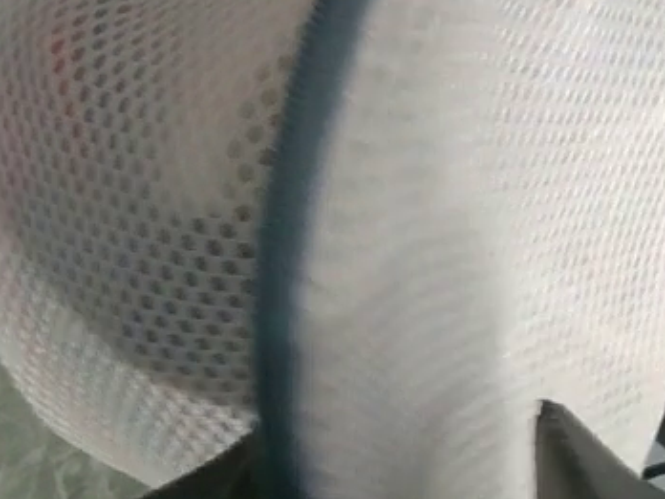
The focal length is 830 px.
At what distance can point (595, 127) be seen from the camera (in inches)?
6.08

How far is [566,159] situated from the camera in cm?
15.0

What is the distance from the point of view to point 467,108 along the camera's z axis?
0.417ft

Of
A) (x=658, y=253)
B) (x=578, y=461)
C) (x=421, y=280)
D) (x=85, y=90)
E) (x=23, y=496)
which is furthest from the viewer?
(x=23, y=496)

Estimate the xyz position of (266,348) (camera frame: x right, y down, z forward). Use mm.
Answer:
(-8, 13, 110)

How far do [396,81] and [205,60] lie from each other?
0.035 metres

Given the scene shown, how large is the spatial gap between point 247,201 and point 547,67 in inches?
2.21

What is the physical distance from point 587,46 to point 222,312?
7.9cm

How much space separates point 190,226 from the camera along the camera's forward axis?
13.5 cm

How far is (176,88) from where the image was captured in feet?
0.449

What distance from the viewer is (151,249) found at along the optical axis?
14.0 cm

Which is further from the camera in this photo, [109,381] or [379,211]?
[109,381]

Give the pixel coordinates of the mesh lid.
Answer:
(476, 140)

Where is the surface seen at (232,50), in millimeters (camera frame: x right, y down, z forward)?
(-15, -30, 133)

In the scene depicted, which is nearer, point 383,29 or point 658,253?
point 383,29

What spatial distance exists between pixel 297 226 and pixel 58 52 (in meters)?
0.067

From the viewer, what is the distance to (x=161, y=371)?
0.144 m

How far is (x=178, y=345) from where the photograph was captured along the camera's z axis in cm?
14.0
